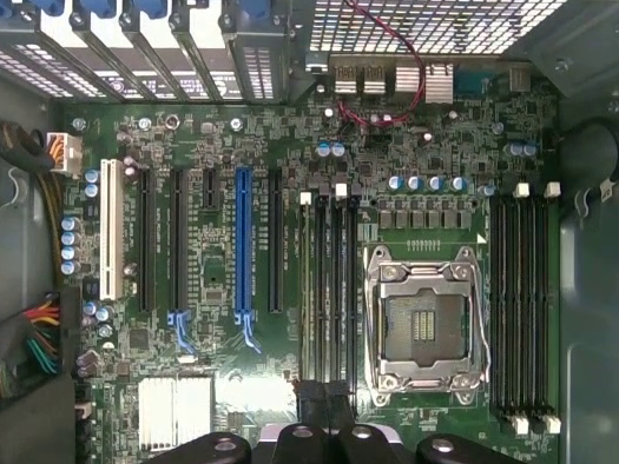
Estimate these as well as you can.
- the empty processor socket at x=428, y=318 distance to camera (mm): 303
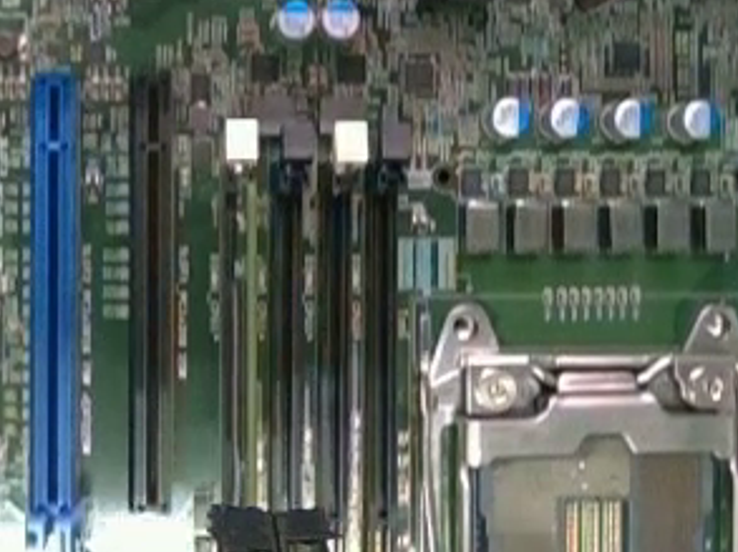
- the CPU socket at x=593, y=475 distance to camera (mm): 229
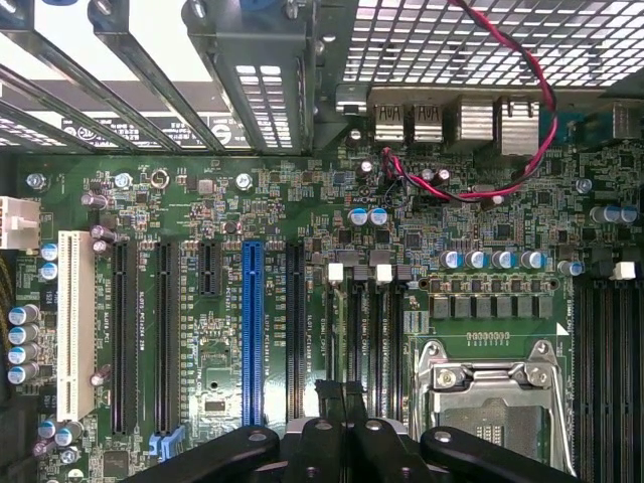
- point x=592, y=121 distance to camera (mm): 188
